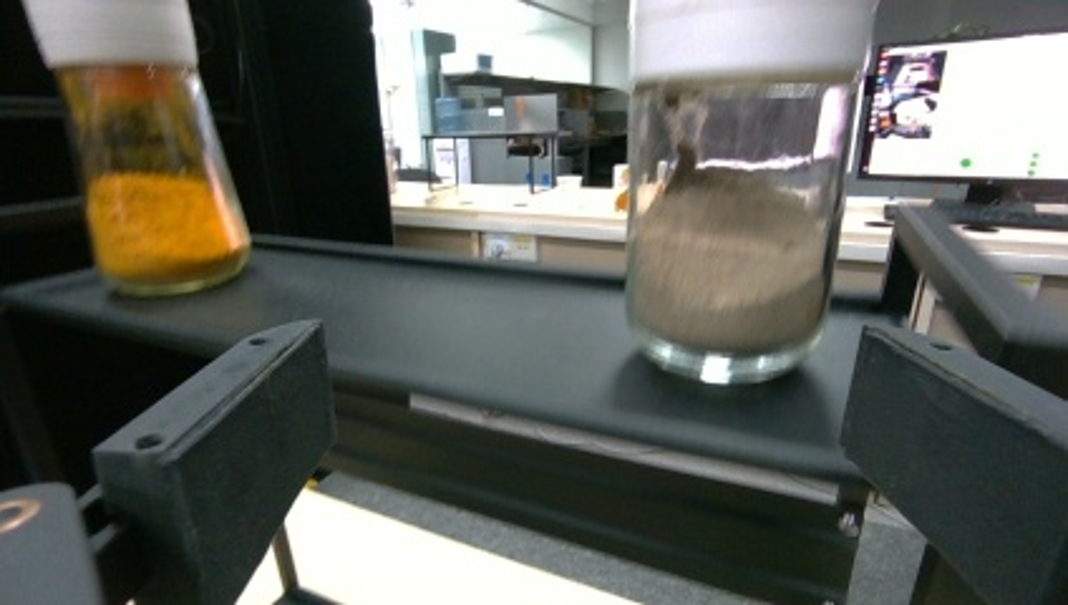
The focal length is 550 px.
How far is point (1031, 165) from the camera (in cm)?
146.9
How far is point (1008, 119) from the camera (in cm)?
147.7
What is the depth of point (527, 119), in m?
4.06
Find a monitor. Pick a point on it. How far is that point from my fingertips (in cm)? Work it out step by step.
Where the fingertips would meet: at (577, 334), depth: about 11.2 cm
Monitor: at (963, 107), depth: about 153.4 cm
Ahead = object depth - fingertip depth = 153.4 - 11.2 = 142.2 cm
Right of the fingertips: about 120.3 cm
Down from the fingertips: about -55.8 cm
Total distance = sqrt(ahead^2 + right^2 + down^2) = sqrt(142.2^2 + 120.3^2 + (-55.8)^2) = 194.4 cm
